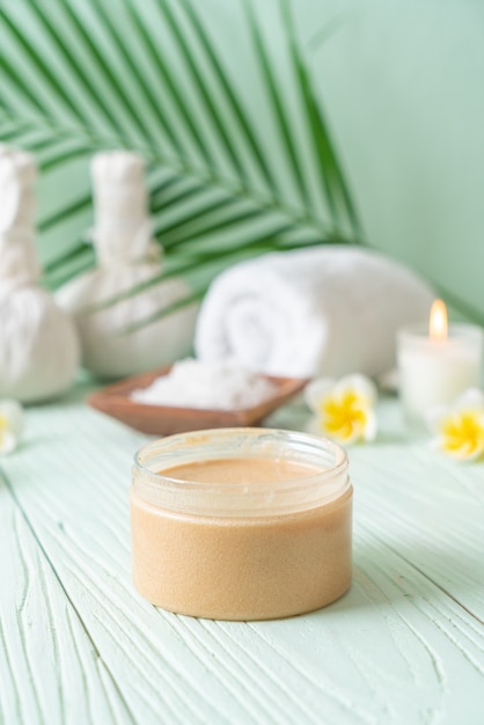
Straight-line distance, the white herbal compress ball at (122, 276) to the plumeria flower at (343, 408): 21.9 centimetres.
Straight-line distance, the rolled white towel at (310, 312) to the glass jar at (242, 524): 33.9 centimetres.
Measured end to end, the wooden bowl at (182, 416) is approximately 12.7 centimetres.
